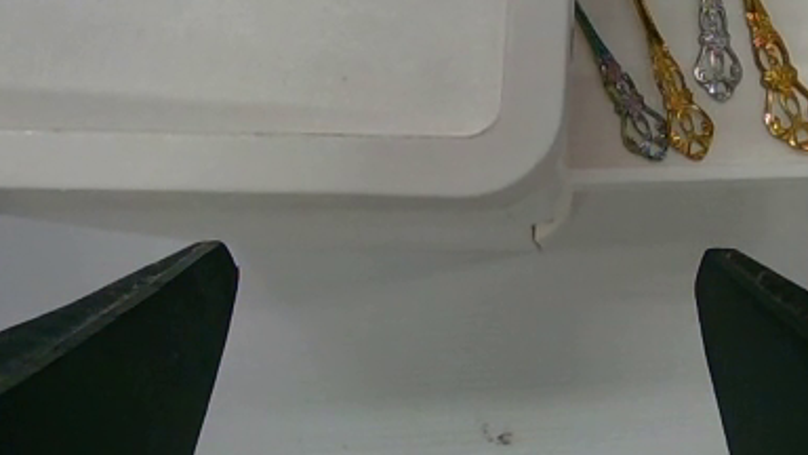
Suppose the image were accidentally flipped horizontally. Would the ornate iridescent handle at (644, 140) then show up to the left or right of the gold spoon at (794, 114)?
Right
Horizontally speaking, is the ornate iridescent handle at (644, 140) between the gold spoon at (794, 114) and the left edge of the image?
Yes
